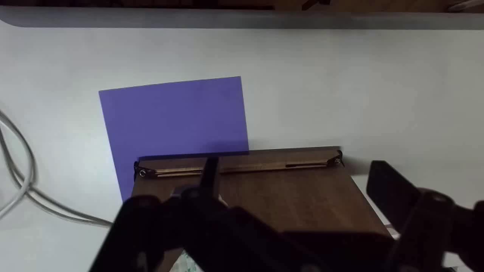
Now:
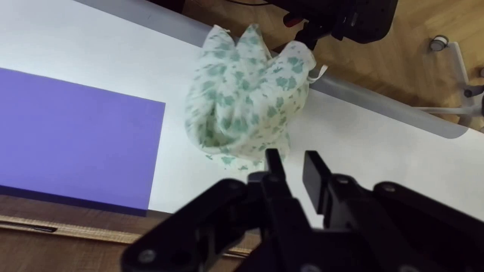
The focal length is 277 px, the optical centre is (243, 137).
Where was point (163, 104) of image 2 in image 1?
[239, 77]
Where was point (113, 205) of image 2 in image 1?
[227, 152]
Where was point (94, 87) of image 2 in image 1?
[194, 79]
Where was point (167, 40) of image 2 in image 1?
[228, 31]
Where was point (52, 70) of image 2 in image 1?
[168, 77]
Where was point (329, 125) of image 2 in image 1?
[366, 53]
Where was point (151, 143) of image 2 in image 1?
[239, 105]
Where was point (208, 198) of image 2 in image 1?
on the gripper
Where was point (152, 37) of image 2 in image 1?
[219, 33]
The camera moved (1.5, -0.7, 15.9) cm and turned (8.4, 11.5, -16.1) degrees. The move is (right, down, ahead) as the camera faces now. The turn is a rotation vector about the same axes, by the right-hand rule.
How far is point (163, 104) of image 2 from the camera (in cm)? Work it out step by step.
In image 1: (239, 77)
Lens distortion: small
Corrected for the turn = (239, 77) rotated by (-8.4, -11.5, 16.1) degrees = (195, 111)
Parallax in x = 195 - 163 = 32 px
Pixels from centre = 195 - 243 = -48 px
Depth = (focal length · move right - pixels from centre · move ahead) / parallax = (277 · 1.5 - (-48) · 15.9) / 32 = (415.5 - (-763.2)) / 32 = 1178.7 / 32 = 36.8 cm
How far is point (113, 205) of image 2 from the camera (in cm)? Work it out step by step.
In image 1: (227, 152)
Lens distortion: small
Corrected for the turn = (227, 152) rotated by (-8.4, -11.5, 16.1) degrees = (160, 181)
Parallax in x = 160 - 113 = 47 px
Pixels from centre = 160 - 243 = -83 px
Depth = (focal length · move right - pixels from centre · move ahead) / parallax = (277 · 1.5 - (-83) · 15.9) / 47 = (415.5 - (-1319.7)) / 47 = 1735.2 / 47 = 36.9 cm
